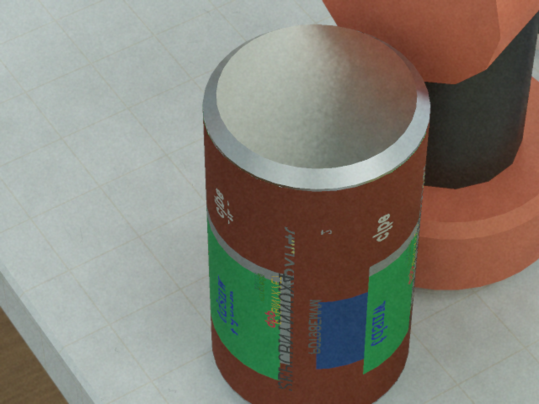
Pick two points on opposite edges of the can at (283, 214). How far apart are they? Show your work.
Physical span ≈ 6.4 cm
Endpoints: (206, 214), (420, 214)
Span in the image = 420 - 206 = 214 px
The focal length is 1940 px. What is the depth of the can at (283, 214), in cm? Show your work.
Depth = focal length × physical span / span in the image = 1940 × 6.4 / 214 = 58.0 cm
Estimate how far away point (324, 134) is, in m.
0.550
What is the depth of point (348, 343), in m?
0.599
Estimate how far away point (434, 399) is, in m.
0.639
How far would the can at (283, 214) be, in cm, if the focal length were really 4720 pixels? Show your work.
Depth = focal length × physical span / span in the image = 4720 × 6.4 / 214 = 141.2 cm
